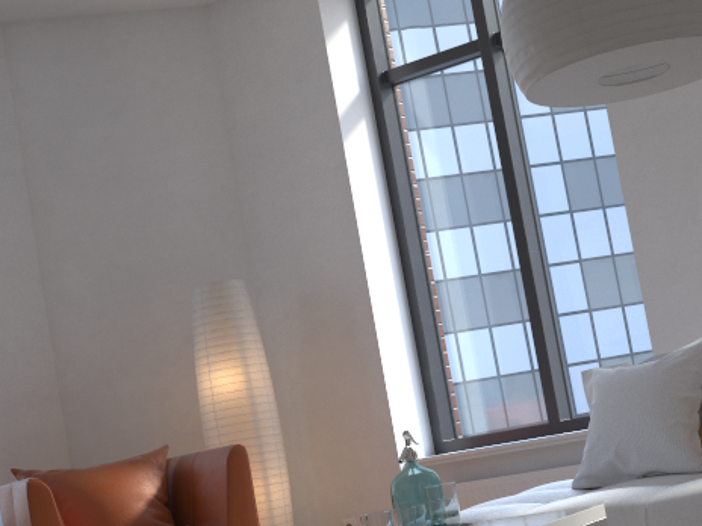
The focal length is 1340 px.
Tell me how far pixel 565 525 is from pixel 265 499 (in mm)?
3034

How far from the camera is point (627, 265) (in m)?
6.06

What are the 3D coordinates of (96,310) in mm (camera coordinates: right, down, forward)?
(-1211, 230, 6438)

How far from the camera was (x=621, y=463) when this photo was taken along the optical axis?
4.28 meters

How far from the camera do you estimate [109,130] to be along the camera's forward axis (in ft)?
21.7

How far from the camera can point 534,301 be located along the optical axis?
617 cm

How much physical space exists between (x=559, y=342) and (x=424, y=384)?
0.70 meters

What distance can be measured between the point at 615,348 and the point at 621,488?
223 centimetres

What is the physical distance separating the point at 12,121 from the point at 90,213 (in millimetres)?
561

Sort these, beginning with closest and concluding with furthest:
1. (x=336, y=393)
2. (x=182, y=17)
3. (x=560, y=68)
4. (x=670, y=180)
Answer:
(x=560, y=68) < (x=670, y=180) < (x=336, y=393) < (x=182, y=17)

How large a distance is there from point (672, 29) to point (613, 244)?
316cm

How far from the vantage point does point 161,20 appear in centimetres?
675

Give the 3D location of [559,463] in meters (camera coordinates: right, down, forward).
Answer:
(0.92, 0.89, 5.87)

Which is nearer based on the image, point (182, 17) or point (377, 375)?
point (377, 375)

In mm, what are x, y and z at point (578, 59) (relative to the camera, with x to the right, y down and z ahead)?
(518, -461, 3064)

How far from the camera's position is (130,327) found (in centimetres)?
646

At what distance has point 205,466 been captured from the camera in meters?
5.44

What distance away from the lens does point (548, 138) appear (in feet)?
20.6

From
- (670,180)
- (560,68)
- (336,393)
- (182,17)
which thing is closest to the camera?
(560,68)

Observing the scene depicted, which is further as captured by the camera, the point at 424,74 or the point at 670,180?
the point at 424,74

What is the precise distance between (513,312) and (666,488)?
266 cm

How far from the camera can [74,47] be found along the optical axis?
21.8 ft

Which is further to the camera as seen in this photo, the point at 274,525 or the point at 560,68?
the point at 274,525
